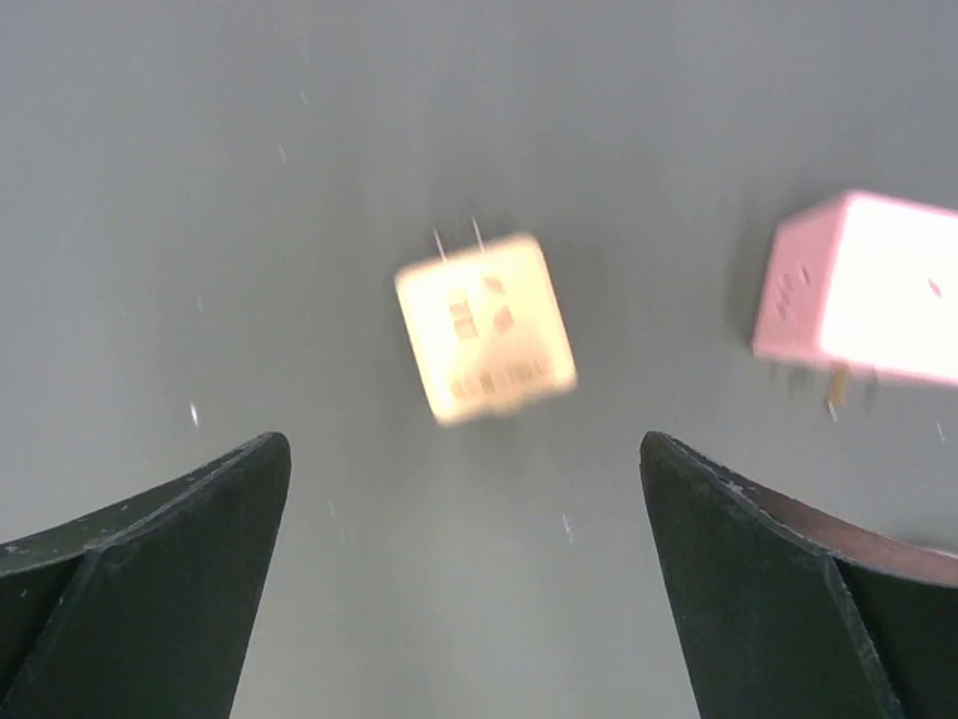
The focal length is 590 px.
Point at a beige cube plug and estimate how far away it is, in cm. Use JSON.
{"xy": [481, 307], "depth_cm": 21.5}
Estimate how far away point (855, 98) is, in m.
0.27
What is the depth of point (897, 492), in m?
0.27
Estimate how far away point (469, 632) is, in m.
0.27
